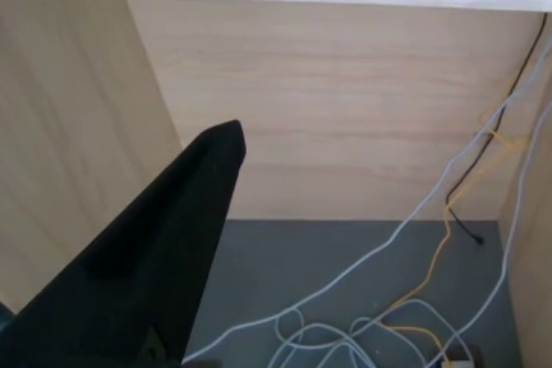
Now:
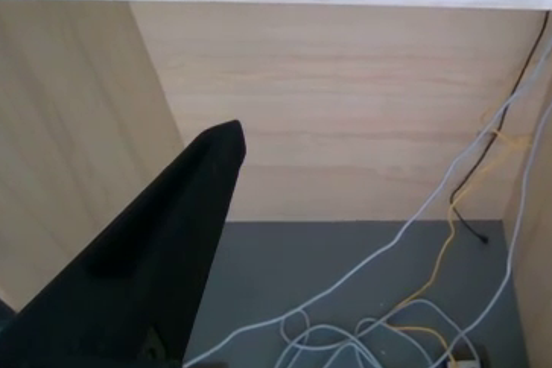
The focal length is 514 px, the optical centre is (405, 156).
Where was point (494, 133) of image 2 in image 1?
[491, 133]
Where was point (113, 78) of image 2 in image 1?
[109, 74]
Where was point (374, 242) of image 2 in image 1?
[370, 242]
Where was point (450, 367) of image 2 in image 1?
[444, 367]
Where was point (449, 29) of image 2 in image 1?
[447, 29]
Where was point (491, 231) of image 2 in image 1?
[487, 232]
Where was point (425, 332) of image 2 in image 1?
[419, 332]
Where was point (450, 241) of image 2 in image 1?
[446, 241]
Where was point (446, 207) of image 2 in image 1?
[442, 207]
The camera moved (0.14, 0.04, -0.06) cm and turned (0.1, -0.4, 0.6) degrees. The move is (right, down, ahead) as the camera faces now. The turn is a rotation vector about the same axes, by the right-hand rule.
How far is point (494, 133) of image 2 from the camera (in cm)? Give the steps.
In image 1: (491, 133)
Lens distortion: small
Corrected for the turn = (491, 133) rotated by (-0.1, 0.4, -0.6) degrees = (494, 133)
Parallax in x = 494 - 494 = 0 px, too small to triangulate
Depth by eye ~ 106.7 cm
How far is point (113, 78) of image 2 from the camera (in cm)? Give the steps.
In image 1: (109, 74)
Lens distortion: small
Corrected for the turn = (109, 74) rotated by (-0.1, 0.4, -0.6) degrees = (113, 78)
Parallax in x = 113 - 113 = 0 px, too small to triangulate
Depth by eye ~ 78.3 cm
